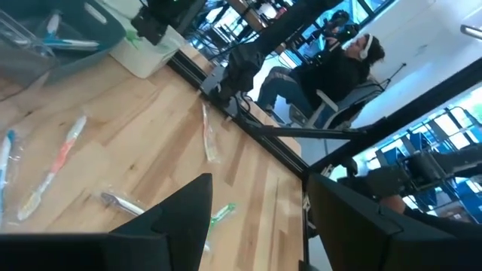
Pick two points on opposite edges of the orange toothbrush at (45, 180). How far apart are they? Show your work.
Physical size ≈ 17.2 cm
Edge pixels: (20, 221), (86, 117)
Size in pixels = √((86 - 20)² + (221 - 117)²) = 123 px
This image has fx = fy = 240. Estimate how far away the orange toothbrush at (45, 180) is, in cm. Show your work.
Depth = focal length × physical size / size in pixels = 240 × 17.2 / 123 = 33.6 cm
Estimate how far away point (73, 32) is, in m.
0.464
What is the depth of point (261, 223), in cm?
53.0
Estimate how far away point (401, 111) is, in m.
0.595
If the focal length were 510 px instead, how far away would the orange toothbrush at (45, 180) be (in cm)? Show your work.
Depth = focal length × physical size / size in pixels = 510 × 17.2 / 123 = 71.3 cm
